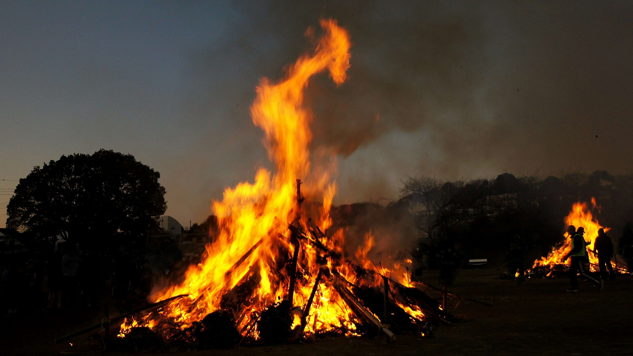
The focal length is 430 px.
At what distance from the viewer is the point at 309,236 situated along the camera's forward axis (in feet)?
28.7

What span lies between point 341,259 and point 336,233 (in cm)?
119

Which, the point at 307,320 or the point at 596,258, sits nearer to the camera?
the point at 307,320

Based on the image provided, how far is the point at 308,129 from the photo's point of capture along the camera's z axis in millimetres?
9789

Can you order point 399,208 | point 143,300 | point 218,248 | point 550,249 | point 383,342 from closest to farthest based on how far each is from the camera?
point 383,342
point 143,300
point 218,248
point 550,249
point 399,208

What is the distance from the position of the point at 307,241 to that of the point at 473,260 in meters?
37.0

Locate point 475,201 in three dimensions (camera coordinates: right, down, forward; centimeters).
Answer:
(1456, 212, 3916)

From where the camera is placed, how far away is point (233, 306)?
7504 mm

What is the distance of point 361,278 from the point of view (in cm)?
869

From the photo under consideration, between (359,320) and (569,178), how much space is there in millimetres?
31744

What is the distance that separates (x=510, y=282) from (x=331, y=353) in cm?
1371

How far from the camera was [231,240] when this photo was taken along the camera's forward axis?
9227mm

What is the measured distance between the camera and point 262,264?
328 inches

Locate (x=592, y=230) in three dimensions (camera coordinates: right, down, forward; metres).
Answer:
(13.61, 2.58, 21.08)

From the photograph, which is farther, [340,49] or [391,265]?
[391,265]

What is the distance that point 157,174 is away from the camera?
118 ft

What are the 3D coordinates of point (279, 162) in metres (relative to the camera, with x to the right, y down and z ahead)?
(-0.82, -0.35, 9.55)

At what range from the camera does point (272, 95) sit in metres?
9.84

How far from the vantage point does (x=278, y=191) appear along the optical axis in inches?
374

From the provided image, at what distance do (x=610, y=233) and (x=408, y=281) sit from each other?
29.0 meters

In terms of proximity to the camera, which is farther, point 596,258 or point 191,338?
point 596,258

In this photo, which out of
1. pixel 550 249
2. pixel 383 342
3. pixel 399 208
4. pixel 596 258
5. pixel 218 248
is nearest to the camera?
pixel 383 342

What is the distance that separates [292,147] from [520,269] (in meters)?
11.3
